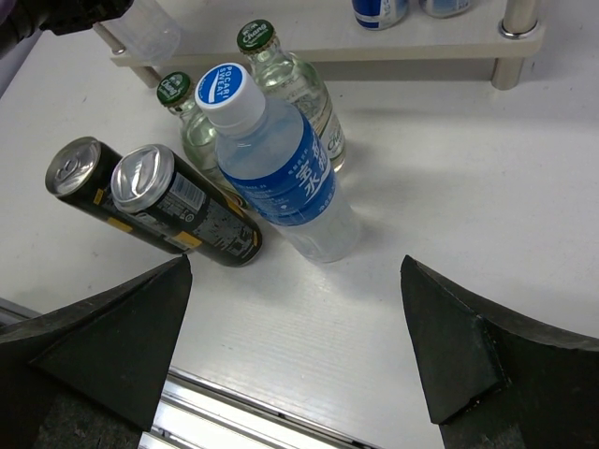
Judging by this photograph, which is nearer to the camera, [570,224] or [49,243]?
[570,224]

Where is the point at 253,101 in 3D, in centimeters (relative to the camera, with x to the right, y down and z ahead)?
(-2.6, -5.9, 18.0)

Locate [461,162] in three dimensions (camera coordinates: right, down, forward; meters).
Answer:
(0.146, -0.056, 0.343)

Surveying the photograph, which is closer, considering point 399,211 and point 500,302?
point 500,302

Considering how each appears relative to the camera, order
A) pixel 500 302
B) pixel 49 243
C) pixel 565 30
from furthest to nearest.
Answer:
pixel 49 243, pixel 565 30, pixel 500 302

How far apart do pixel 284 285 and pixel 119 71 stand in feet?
1.52

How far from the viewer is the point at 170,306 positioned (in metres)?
0.13

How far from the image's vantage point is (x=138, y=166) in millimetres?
261

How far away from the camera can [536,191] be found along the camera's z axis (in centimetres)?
31.3

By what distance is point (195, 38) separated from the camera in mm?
435

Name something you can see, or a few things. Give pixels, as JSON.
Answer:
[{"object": "standing water bottle", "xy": [281, 187]}]

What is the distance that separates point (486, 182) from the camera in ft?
1.08

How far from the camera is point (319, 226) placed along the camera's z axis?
0.28 metres

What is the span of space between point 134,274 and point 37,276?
153mm

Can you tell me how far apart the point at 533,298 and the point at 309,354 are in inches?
7.36

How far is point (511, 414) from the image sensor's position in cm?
6.8

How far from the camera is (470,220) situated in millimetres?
321

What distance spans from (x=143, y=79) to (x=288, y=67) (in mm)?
353
